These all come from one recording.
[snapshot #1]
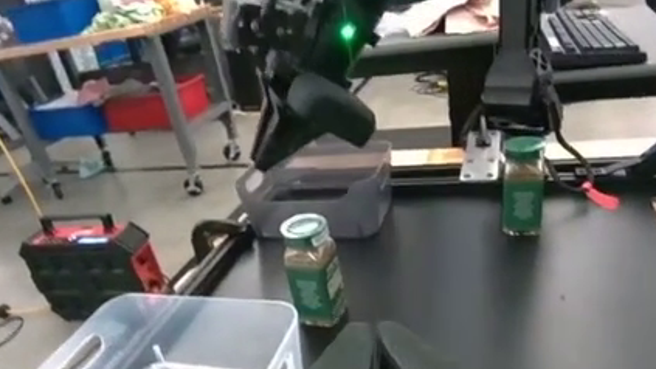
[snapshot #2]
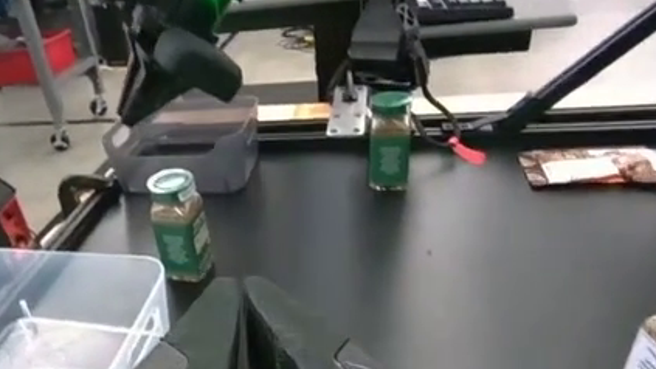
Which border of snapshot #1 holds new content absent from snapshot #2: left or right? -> left
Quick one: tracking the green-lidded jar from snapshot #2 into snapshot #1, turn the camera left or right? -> right
